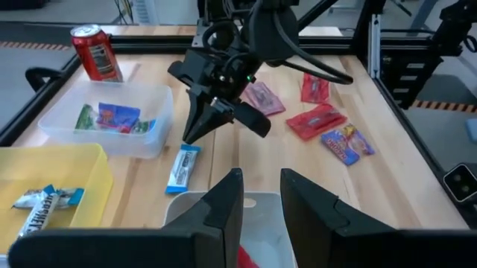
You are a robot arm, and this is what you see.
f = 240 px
Q1. Measure the gap from the fingertips to the yellow bin at [67, 167]. Answer in mm.
A1. The gap is 377 millimeters.

Q2. Measure the gap from the fingertips to the red candy packet at [264, 100]. Answer in mm.
A2. The gap is 418 millimeters.

